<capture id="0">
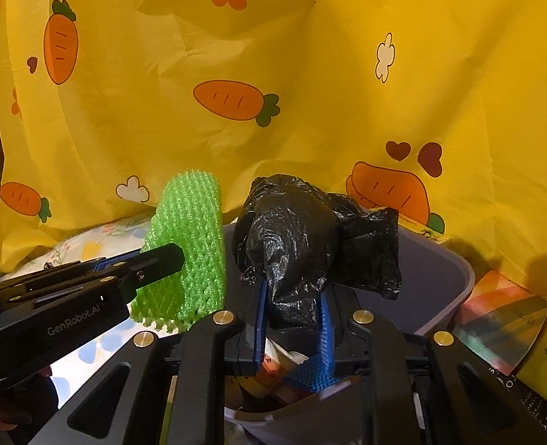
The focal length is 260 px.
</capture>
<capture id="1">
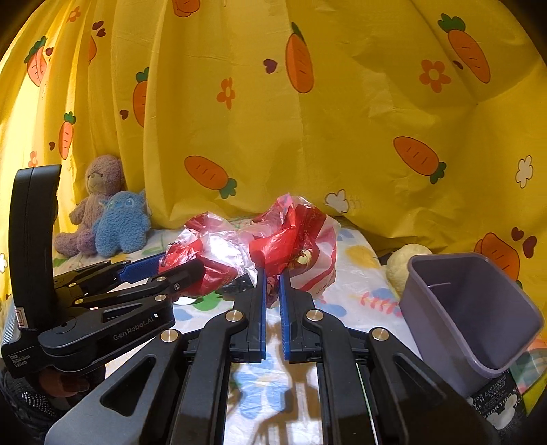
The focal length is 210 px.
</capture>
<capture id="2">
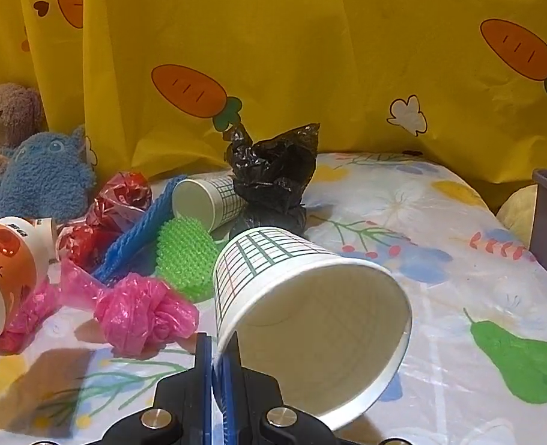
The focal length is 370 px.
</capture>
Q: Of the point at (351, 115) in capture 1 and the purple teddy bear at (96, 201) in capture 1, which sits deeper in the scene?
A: purple teddy bear at (96, 201) in capture 1
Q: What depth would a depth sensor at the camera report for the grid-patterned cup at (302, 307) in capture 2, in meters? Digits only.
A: 0.158
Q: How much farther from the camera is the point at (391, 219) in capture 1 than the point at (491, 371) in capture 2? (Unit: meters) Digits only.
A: 0.305
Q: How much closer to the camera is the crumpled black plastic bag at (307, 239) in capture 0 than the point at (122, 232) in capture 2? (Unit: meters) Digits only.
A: 0.325
